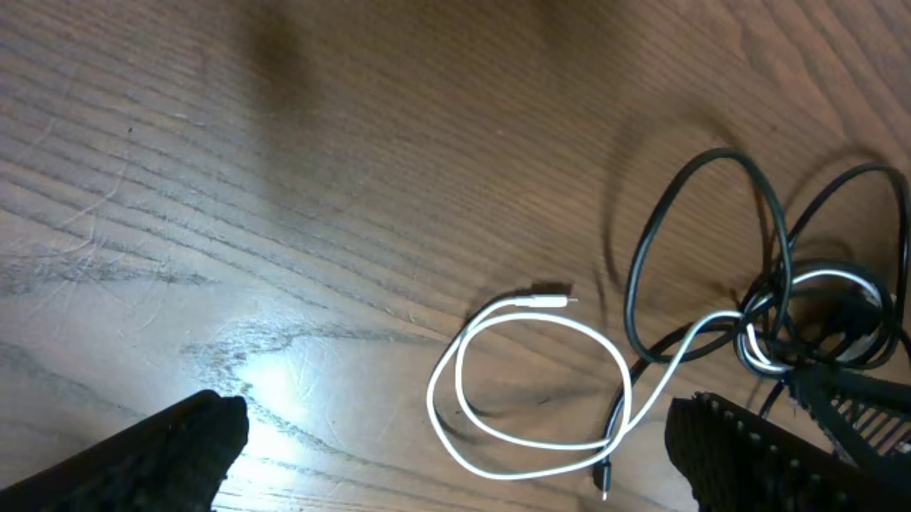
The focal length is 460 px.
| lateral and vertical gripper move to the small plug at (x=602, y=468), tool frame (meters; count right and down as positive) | 0.089, 0.169 |
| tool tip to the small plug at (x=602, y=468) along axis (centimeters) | 12.6 |
